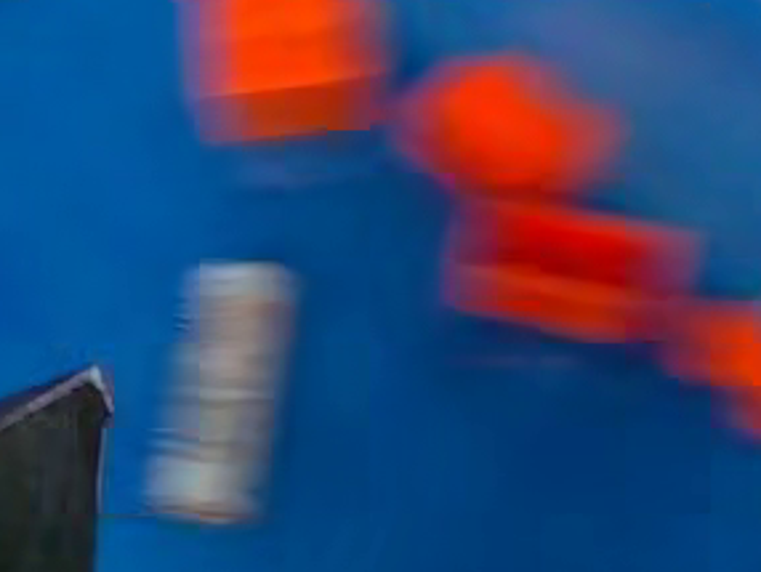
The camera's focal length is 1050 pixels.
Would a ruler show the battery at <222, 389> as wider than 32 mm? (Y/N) N
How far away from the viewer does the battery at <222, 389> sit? 18.2 cm from the camera.
